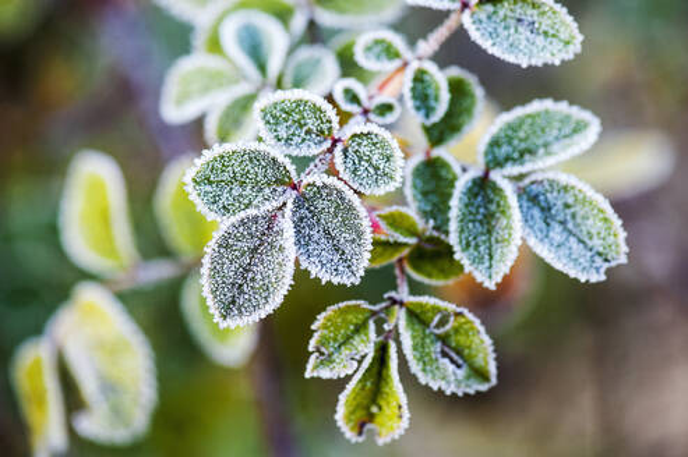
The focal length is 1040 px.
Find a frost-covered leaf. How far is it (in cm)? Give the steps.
Pixel: (106, 365)
Edge pixels: (84, 283), (127, 442)
Apparent size = sqrt((127 - 84)^2 + (442 - 283)^2) = 165 px
Actual size ≈ 2.8 cm
Depth = focal length * actual size / apparent size = 1040 * 2.8 / 165 = 17.6 cm
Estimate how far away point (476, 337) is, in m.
0.136
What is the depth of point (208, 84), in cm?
15.7
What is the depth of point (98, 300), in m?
0.177
